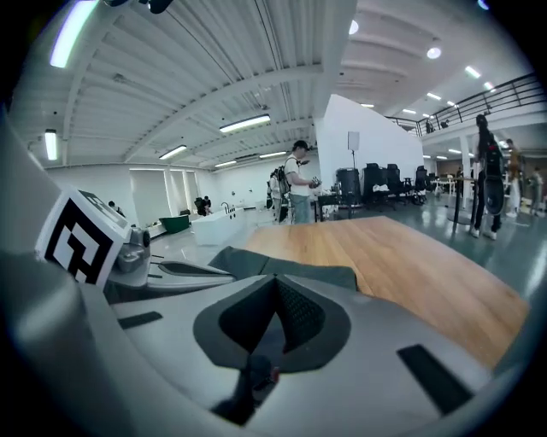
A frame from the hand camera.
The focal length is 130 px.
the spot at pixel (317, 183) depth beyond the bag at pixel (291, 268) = 1.52 m
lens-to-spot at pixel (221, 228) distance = 2.99 m
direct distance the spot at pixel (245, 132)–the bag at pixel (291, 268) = 4.40 m
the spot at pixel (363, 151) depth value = 3.15 m
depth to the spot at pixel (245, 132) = 3.66 m
